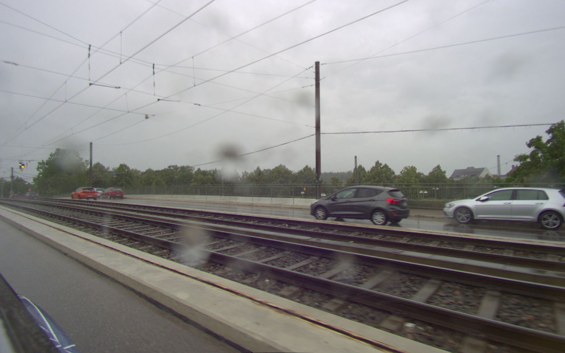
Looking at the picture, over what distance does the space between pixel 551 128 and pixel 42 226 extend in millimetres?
27327

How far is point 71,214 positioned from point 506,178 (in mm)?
28553

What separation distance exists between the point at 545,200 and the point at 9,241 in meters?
16.8

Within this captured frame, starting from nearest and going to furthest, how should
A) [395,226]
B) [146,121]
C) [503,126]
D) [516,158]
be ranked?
[395,226], [503,126], [516,158], [146,121]

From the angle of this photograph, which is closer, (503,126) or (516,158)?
(503,126)

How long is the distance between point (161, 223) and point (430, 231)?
28.8 feet

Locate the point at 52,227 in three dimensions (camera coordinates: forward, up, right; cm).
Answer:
(926, -161, -711)

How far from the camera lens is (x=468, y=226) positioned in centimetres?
1169

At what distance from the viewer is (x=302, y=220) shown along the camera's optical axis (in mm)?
10547

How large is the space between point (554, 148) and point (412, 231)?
15937mm

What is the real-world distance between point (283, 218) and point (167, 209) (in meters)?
8.57

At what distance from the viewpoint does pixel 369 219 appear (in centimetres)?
1083

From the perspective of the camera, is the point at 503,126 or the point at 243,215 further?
the point at 503,126

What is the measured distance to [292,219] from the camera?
442 inches

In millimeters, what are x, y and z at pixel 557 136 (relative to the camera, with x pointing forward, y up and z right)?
(17983, 2356, 17112)

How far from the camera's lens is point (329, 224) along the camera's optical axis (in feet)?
31.4

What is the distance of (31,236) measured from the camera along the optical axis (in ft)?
27.8

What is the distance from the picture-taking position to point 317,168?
2458 cm

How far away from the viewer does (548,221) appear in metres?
10.2

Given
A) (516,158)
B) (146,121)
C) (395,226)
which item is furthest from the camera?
(146,121)

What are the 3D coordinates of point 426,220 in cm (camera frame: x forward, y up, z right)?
(964, -144, 486)

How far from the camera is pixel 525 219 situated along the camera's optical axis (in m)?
10.6

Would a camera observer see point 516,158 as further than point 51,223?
Yes
